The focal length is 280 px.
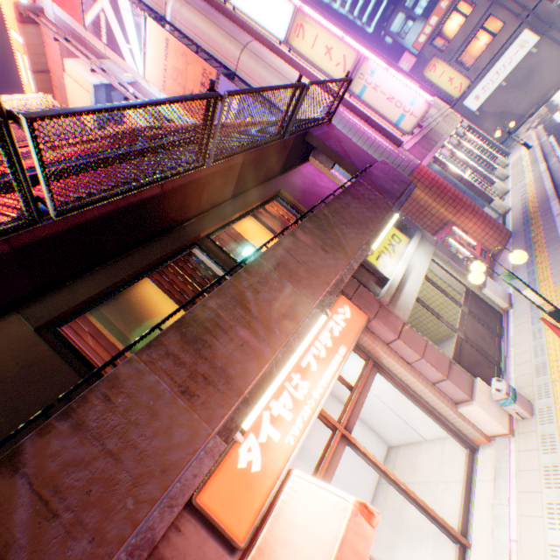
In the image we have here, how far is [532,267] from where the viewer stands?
832 centimetres

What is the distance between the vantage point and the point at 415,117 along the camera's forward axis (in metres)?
11.4

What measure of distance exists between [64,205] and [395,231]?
289 inches

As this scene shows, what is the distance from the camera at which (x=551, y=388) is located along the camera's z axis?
518 cm

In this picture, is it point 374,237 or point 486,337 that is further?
point 486,337

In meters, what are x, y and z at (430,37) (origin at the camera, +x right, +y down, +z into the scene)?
(14.37, -23.25, 26.81)

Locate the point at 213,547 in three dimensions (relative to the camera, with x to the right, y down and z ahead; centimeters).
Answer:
(-70, 280, 293)

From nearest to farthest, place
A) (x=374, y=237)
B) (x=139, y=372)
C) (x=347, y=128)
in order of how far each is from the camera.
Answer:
1. (x=139, y=372)
2. (x=374, y=237)
3. (x=347, y=128)

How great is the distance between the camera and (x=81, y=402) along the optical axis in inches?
90.9

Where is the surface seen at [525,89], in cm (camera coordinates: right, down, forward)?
(2215, -1717, 2527)

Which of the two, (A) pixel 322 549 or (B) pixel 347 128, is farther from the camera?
(B) pixel 347 128

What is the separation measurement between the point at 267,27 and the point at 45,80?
52.1 feet

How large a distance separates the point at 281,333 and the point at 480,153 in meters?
22.8

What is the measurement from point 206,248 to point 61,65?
2371cm

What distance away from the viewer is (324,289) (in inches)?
163

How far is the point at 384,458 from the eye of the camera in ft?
25.1

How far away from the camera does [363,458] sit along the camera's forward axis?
4648 mm

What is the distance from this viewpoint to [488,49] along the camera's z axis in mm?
25203

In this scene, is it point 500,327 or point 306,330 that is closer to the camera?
point 306,330

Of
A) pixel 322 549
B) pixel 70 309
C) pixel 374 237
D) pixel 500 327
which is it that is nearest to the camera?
pixel 322 549

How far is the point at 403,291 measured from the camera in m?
6.33

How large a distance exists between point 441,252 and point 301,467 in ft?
22.6

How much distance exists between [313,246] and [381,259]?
287 cm
